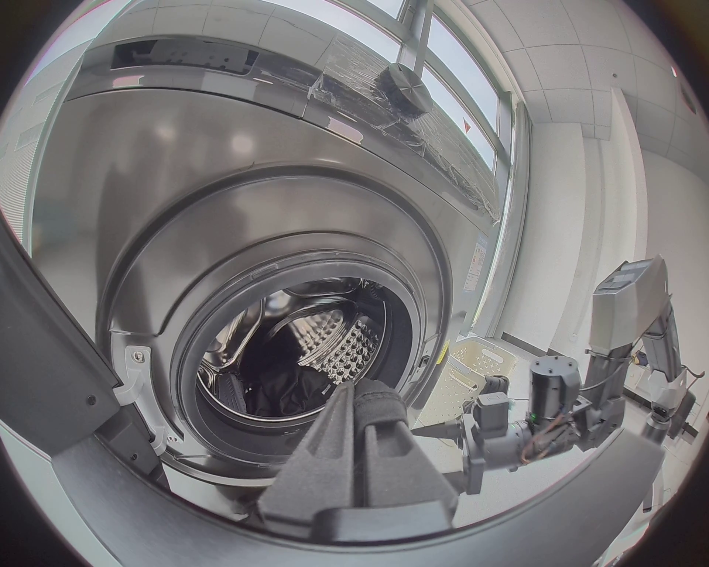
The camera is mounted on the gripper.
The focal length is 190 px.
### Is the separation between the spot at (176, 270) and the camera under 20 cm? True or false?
True.

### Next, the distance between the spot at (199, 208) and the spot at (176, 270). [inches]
1.8 in

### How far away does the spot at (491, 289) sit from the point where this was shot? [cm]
Roughly 180.6 cm from the viewpoint.

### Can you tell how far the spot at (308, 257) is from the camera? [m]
0.152 m from the camera.

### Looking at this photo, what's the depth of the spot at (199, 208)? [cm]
10.0 cm or so.

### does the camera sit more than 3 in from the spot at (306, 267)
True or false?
True.

